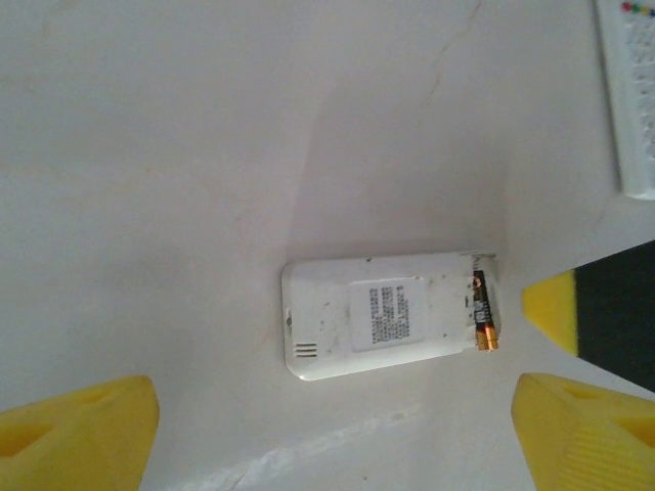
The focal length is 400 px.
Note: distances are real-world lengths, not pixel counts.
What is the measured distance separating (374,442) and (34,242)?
17.4 centimetres

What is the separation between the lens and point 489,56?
246 millimetres

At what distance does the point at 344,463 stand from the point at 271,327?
7.7 centimetres

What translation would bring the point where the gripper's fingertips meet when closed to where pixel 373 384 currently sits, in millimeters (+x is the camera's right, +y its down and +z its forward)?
(21, 35, 109)

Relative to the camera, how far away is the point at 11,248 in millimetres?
146

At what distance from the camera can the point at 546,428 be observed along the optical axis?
8.1cm

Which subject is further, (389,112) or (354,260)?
(389,112)

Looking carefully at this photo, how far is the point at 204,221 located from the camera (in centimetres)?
17.3

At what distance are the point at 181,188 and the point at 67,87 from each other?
0.186ft

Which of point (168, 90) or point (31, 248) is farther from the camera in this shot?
point (168, 90)

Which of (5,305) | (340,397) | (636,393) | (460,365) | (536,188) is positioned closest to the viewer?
(5,305)

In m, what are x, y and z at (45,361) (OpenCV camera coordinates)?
(-0.105, 0.043, 0.148)

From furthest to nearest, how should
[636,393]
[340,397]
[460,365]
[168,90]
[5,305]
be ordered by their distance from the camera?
[636,393] > [460,365] > [340,397] > [168,90] > [5,305]

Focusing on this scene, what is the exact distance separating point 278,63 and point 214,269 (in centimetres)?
10.2

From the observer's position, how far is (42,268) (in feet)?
0.489

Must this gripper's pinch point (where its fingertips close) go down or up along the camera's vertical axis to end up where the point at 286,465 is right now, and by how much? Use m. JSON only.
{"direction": "down", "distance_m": 0.066}

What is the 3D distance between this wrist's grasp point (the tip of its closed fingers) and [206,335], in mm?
95

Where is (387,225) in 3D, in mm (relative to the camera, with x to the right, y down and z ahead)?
(31, -10, 210)

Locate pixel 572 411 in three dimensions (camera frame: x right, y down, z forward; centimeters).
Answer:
(4.4, 3.0, 7.2)

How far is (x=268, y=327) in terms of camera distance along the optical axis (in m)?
0.182

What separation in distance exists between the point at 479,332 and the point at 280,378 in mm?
106

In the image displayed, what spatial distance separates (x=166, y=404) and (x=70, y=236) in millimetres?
77

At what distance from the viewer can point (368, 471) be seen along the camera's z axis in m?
0.199

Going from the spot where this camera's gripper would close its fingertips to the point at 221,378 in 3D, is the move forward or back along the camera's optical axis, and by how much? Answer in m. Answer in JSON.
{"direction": "forward", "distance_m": 0.080}

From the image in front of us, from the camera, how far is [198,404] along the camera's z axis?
0.169 metres

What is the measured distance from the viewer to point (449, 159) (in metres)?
0.229

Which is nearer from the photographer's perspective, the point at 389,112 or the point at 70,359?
the point at 70,359
